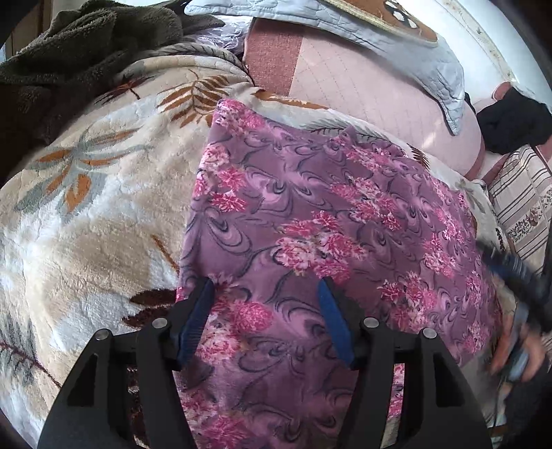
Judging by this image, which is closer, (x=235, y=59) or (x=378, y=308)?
(x=378, y=308)

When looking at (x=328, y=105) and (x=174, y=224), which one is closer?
(x=174, y=224)

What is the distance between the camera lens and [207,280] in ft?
0.34

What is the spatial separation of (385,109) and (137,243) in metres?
0.48

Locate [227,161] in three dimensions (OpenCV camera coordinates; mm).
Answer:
(-30, -50, 155)

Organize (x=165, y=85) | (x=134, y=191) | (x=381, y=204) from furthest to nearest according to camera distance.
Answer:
(x=165, y=85), (x=381, y=204), (x=134, y=191)

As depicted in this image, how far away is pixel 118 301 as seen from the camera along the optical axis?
95 millimetres

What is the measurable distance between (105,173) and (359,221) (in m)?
0.22

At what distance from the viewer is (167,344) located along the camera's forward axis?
0.06m

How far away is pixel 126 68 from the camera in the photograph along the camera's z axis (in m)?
0.21

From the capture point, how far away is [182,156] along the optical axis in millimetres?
174

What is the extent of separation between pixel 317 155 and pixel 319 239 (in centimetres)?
9.5

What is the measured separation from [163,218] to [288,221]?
0.287 ft

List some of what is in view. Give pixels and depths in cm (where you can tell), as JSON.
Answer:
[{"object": "pink mattress", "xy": [362, 86], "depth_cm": 32.1}, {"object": "cream leaf-patterned blanket", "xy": [86, 214], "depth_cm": 11.2}, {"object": "dark green fleece", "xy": [79, 52]}, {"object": "striped cushion", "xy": [521, 204]}, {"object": "pale blue quilted pillow", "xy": [397, 41]}, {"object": "black cloth", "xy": [511, 124]}]

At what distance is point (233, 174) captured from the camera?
153mm

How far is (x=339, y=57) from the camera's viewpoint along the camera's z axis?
284mm

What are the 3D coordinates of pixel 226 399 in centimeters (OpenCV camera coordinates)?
(-2.0, 8.7, 7.9)

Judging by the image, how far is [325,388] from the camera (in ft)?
0.29
